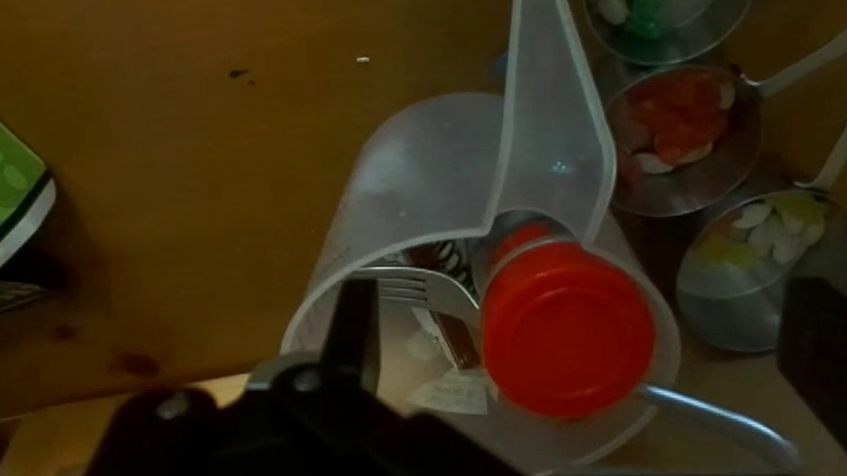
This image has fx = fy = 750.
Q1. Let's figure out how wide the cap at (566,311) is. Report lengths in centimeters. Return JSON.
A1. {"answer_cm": 5.6}

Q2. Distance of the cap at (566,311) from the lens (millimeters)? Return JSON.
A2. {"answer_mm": 222}

